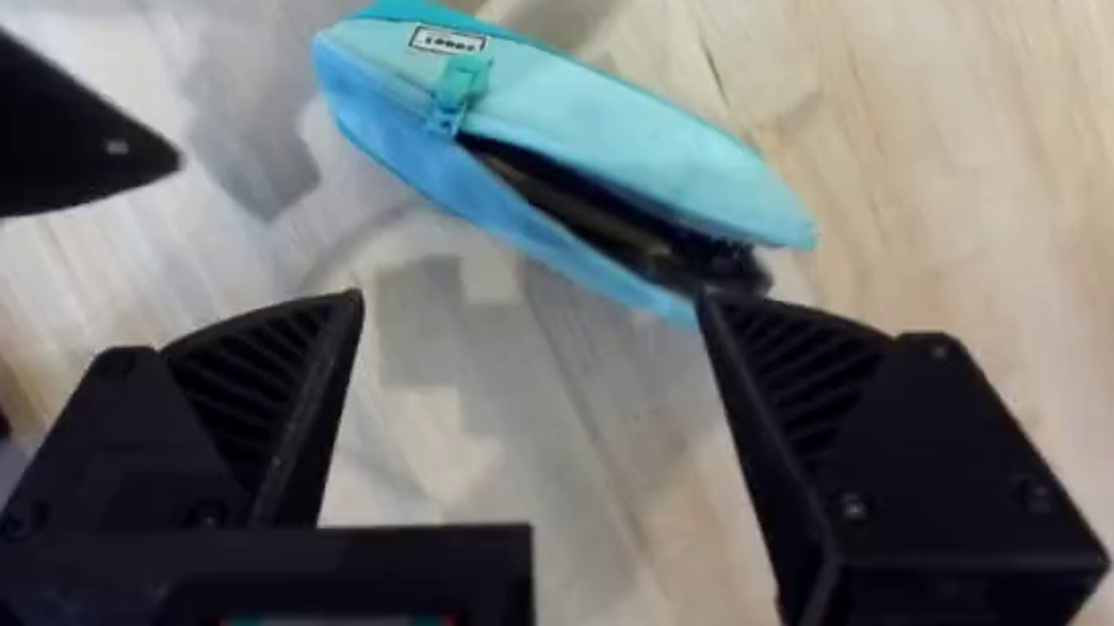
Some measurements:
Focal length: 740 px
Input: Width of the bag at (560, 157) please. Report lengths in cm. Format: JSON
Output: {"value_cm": 8.4}
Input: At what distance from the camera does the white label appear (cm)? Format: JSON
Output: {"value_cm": 32.0}
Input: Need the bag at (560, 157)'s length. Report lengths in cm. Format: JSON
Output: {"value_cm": 22.3}
